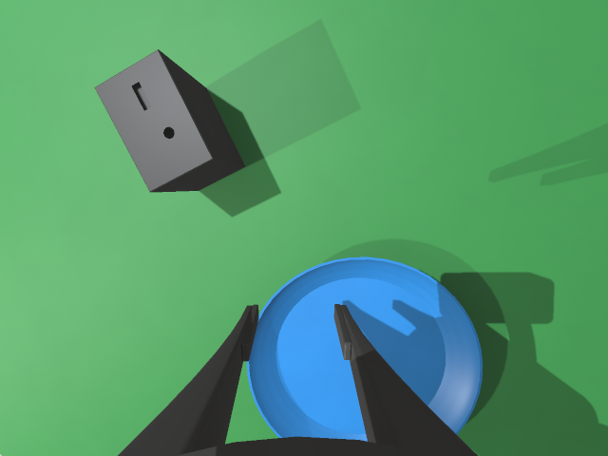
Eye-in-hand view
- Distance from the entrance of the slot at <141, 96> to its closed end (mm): 3
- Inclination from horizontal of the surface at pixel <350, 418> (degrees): 0
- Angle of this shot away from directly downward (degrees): 9
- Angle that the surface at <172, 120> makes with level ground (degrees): 0
